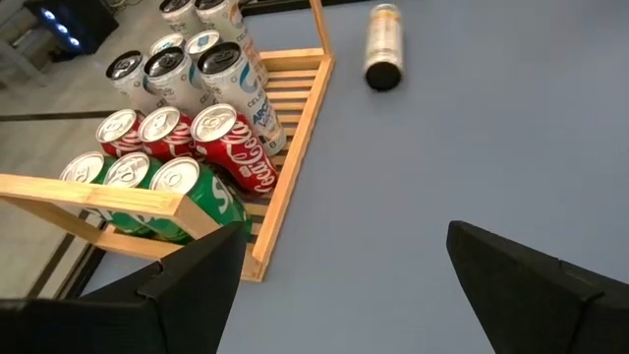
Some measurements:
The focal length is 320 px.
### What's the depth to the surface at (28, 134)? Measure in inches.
98.1 in.

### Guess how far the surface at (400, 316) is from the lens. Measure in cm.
30.1 cm.

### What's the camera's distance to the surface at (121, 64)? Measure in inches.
15.4 in.

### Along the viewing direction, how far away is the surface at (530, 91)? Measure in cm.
41.6 cm.

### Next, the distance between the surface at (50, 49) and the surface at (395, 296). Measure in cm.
443.5 cm.

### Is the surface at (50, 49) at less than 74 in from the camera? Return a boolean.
False

